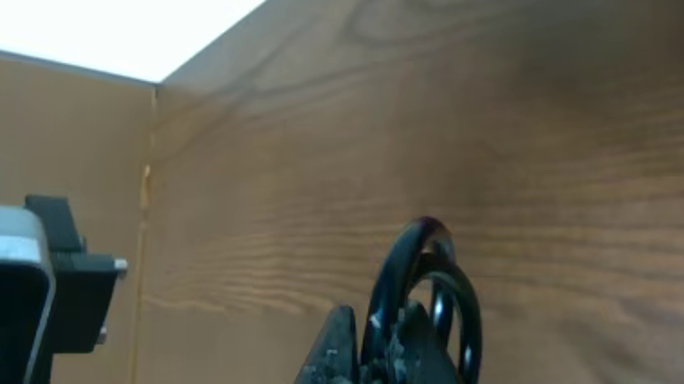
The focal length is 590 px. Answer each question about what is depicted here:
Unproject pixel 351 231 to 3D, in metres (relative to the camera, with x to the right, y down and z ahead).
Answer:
(0.008, 0.033, 0.495)

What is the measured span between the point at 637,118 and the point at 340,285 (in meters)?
0.28

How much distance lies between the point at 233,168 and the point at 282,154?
0.11 meters

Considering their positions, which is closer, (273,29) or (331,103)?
(331,103)

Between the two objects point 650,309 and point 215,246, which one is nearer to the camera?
point 650,309

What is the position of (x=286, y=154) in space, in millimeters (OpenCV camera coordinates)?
(-56, -39, 595)

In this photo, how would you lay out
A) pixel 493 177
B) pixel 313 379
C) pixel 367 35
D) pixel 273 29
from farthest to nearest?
pixel 273 29 > pixel 367 35 > pixel 493 177 > pixel 313 379

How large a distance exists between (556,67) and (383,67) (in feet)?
0.55

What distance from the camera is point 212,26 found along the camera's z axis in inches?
29.13

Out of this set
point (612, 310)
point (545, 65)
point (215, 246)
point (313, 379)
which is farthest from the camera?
point (215, 246)

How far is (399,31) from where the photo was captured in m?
0.47

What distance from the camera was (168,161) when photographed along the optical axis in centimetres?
86.1

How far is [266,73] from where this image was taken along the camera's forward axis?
0.65 m

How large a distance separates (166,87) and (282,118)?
1.224 ft

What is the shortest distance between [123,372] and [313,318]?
1.601ft

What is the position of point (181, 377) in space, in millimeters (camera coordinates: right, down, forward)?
(-197, 228, 745)

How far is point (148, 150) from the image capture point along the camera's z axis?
0.94 metres

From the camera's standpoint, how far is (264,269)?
60.7 centimetres

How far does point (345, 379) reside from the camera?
77 mm

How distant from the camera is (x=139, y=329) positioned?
87.9cm

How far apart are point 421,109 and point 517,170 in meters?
0.10

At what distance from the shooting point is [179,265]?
0.79 metres
